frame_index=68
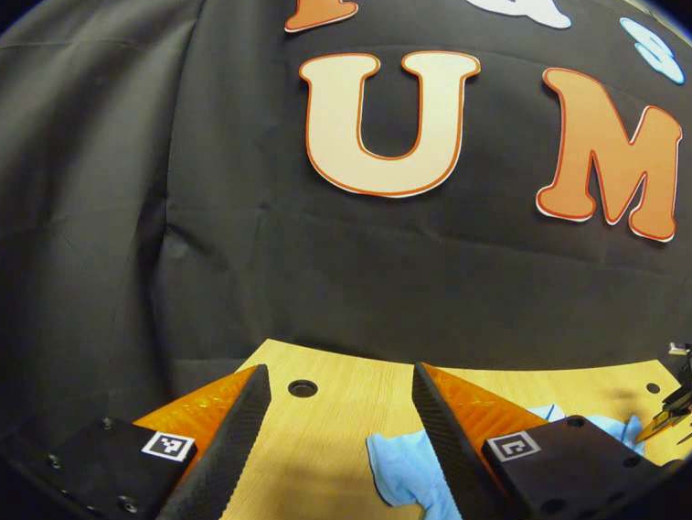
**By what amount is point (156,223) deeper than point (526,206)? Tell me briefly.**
Around 7.6 centimetres, I think.

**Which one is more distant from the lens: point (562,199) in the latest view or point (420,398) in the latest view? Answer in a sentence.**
Point (562,199) in the latest view is more distant.

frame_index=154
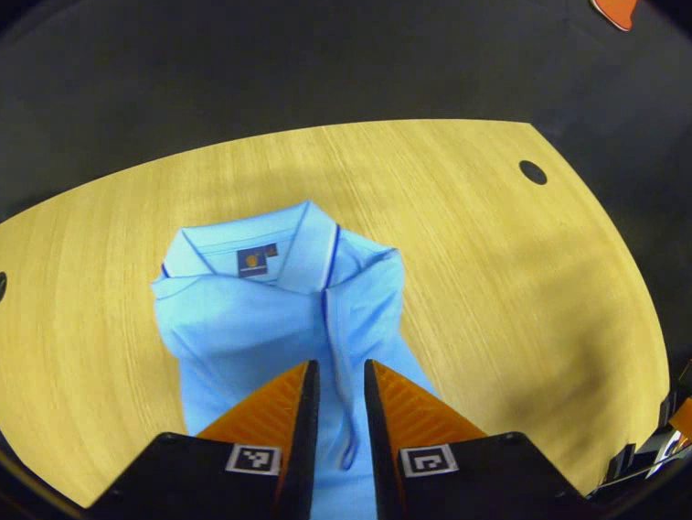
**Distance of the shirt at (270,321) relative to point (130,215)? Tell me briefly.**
Best guess: 23.4 centimetres.

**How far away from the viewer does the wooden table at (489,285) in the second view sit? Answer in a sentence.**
It's 28.0 centimetres away.

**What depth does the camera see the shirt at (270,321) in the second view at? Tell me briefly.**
23.7 centimetres or so.

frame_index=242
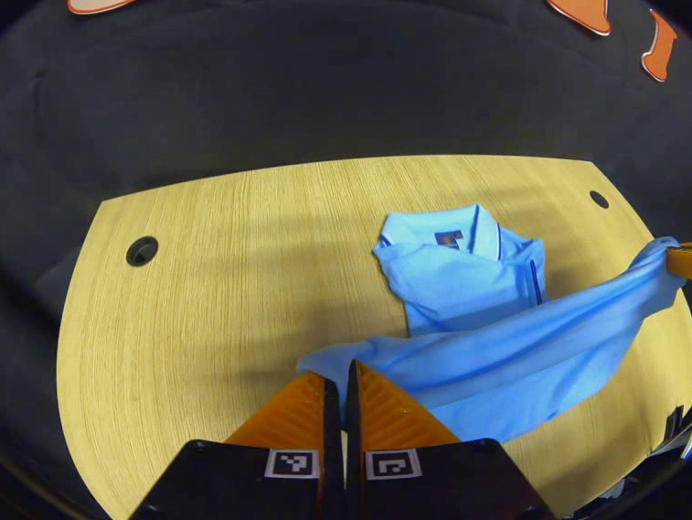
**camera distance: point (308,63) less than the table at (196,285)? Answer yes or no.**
Yes.

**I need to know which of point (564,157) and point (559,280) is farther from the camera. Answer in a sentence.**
It would be point (564,157).

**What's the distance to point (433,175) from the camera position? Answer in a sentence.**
The depth is 45.0 centimetres.

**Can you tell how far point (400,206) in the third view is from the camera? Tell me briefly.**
Around 40.8 centimetres.

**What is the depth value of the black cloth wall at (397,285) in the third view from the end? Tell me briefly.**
Approximately 53.8 centimetres.

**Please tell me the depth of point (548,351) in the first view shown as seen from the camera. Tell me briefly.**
Around 50.0 centimetres.

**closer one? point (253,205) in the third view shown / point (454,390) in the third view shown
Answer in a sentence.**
The closer one is point (454,390) in the third view shown.

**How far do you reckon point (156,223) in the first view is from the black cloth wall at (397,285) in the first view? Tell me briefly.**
Estimated: 49.1 centimetres.

